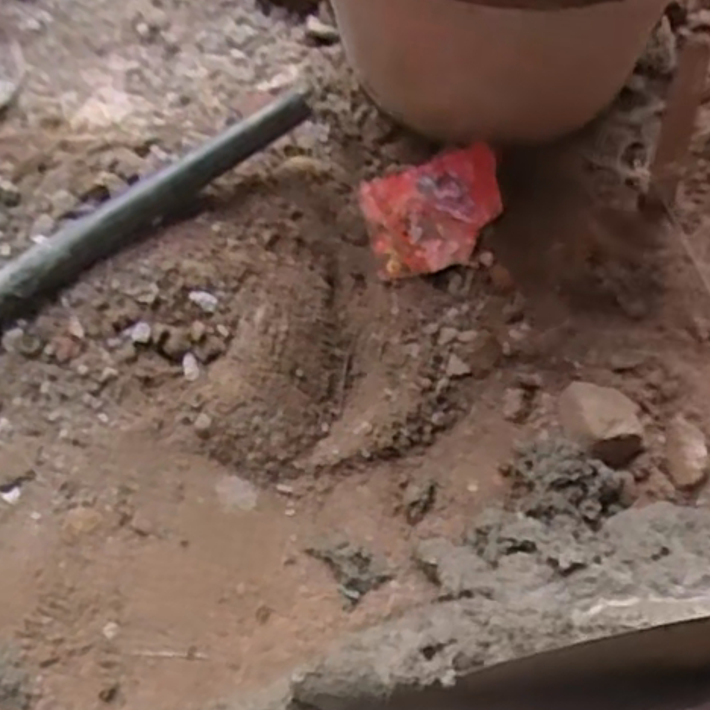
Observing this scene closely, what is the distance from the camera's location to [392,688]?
393 millimetres

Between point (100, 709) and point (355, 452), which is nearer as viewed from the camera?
point (100, 709)

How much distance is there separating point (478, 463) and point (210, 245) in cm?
19.5

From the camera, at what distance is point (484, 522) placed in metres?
0.47

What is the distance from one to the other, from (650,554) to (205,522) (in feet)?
0.75

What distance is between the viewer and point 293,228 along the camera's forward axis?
0.55 m

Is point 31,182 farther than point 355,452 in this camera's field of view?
Yes

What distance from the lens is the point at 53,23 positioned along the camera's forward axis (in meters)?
0.71

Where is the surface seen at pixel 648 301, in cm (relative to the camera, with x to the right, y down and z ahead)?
(17.1, -3.1, 51.8)

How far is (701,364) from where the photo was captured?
0.51 metres

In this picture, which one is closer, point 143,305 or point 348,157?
point 143,305

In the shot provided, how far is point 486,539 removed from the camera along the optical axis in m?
0.47

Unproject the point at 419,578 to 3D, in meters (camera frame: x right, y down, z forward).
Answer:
(0.034, 0.115, 0.466)

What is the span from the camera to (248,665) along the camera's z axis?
1.495ft

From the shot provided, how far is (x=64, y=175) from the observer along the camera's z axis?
22.74 inches

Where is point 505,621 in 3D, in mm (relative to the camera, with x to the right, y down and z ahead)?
(67, 117, 395)

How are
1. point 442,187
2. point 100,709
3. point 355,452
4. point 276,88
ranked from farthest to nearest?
point 276,88 > point 442,187 > point 355,452 > point 100,709

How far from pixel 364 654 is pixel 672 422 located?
0.21m

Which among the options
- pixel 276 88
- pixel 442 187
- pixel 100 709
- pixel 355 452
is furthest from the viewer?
pixel 276 88

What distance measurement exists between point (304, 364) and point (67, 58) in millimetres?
321

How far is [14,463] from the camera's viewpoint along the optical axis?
504mm

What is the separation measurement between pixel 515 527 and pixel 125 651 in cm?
20.0

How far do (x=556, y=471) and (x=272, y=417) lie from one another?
15.3 centimetres
